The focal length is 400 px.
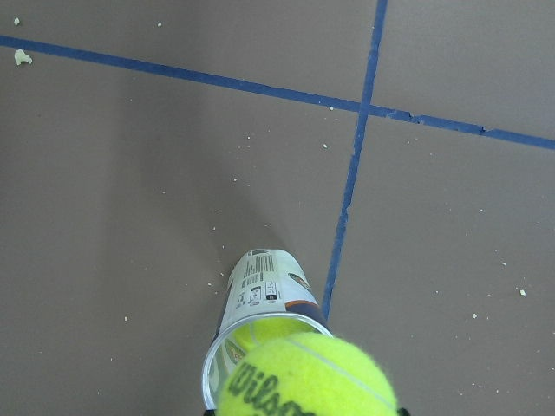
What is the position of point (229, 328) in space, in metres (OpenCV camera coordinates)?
(-0.025, 0.060, 0.206)

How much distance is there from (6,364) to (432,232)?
0.463 m

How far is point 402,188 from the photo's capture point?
1.369ft

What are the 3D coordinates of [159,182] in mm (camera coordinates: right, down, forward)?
(-119, -28, 405)

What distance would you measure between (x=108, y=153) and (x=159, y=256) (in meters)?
0.114

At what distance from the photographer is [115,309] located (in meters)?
0.415

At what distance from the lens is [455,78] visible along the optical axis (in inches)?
16.13

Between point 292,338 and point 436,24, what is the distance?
15.08 inches

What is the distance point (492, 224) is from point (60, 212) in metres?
0.445

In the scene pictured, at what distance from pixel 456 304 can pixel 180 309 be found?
292 mm

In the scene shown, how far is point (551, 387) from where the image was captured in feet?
1.464

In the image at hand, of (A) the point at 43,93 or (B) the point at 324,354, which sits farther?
(A) the point at 43,93

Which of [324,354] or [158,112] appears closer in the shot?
[324,354]

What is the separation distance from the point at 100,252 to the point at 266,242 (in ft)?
0.554

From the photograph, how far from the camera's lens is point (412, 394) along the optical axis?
0.438m

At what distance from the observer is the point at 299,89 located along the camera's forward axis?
403 mm

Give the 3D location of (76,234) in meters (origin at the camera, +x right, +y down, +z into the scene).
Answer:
(-0.203, 0.024, 0.406)

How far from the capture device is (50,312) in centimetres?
41.2

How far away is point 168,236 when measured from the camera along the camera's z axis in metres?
0.410

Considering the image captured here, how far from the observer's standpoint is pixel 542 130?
0.419m

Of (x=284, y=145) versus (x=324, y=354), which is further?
(x=284, y=145)
